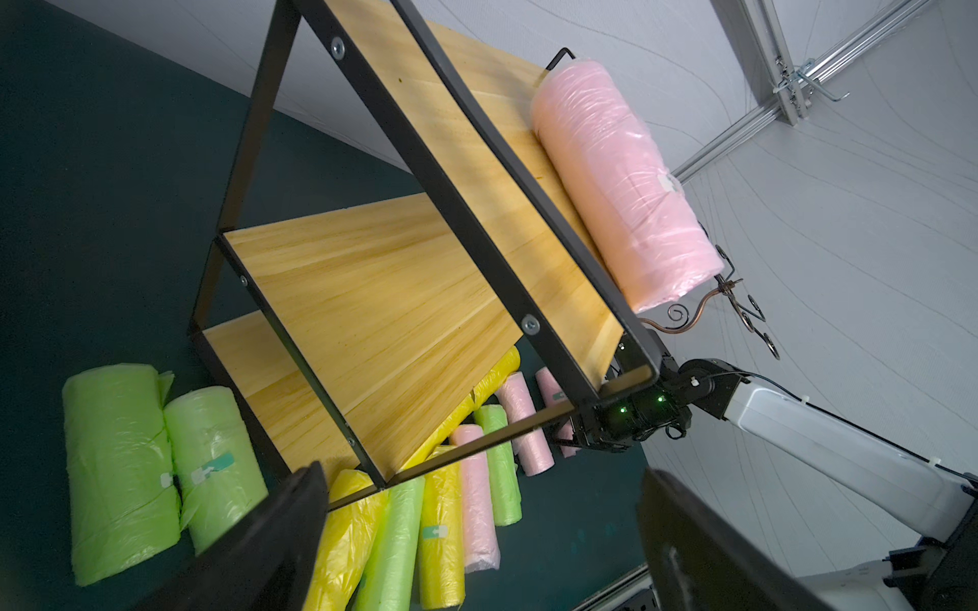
For an arm entering from the right edge of the camera's view, which of the outer pink roll located at x=660, y=255 or the lime green roll located at x=222, y=484 is first in line?
(A) the lime green roll
(B) the outer pink roll
Answer:
(B)
If you trim the photo inward from its right edge, which gets cut off first, the lime green roll located at x=222, y=484 or the outer pink roll located at x=660, y=255?
(A) the outer pink roll
(B) the lime green roll
Answer:
(A)
If an editor dragged the two together until they overlapped, respecting occlusion by depth, which of the outer pink roll located at x=660, y=255 or the yellow roll located at x=351, y=527 would stay fully visible?
(A) the yellow roll
(B) the outer pink roll
Answer:
(B)
Would moving the gripper left in the camera's view bring it closer to the yellow roll located at x=351, y=527?
(A) no
(B) yes
Answer:
(B)
Viewing this photo on a small screen that starts at the top and scrolls down, which of the outer pink roll located at x=660, y=255 or the lime green roll located at x=222, y=484 comes into view first?
(A) the outer pink roll
(B) the lime green roll
Answer:
(A)
If pixels are streamed from the bottom row upward, does the outer pink roll located at x=660, y=255 arrive before the lime green roll located at x=222, y=484?
(A) no
(B) yes
Answer:
(A)
